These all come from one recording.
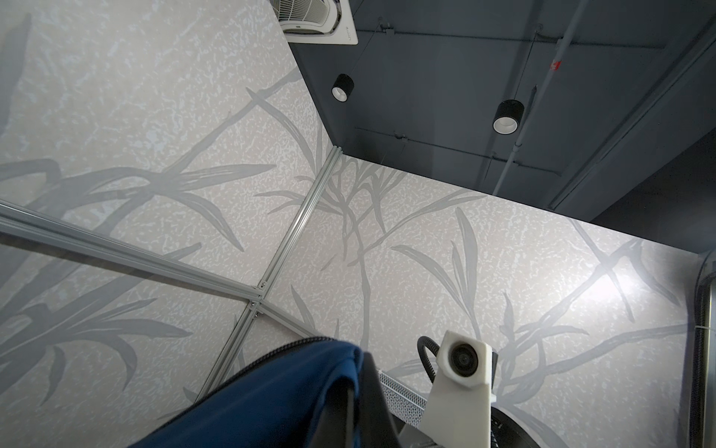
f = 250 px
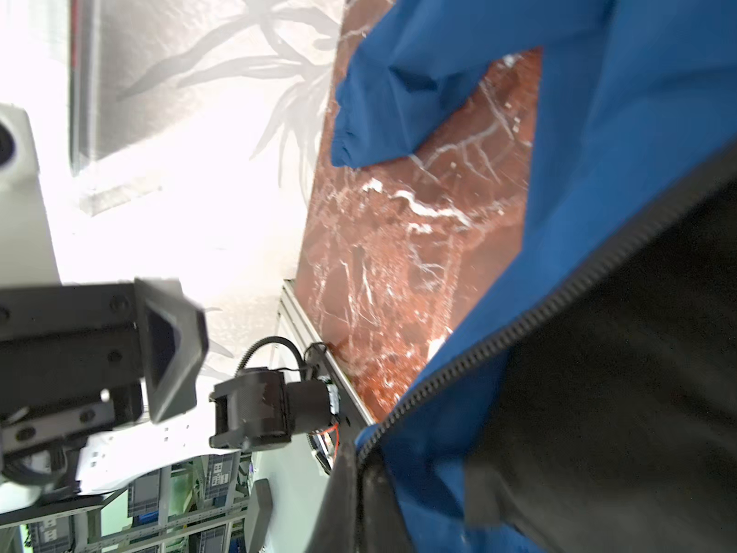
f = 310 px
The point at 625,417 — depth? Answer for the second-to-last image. 531mm
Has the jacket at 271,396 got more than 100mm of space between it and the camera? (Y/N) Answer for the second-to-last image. N
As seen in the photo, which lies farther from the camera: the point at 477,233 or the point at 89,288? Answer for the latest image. The point at 477,233
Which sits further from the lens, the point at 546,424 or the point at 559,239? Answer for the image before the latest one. The point at 559,239
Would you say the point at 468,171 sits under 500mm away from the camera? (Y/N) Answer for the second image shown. Y
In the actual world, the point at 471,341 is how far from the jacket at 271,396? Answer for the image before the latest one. 159mm
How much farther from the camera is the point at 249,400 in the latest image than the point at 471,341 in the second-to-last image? 156mm
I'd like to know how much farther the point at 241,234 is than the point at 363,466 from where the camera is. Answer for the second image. 530mm
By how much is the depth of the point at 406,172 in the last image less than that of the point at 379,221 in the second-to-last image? 491mm
